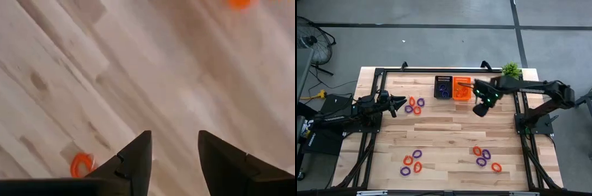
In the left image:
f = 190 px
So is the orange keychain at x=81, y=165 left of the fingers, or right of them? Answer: left
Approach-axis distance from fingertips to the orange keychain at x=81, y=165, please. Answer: 163 mm
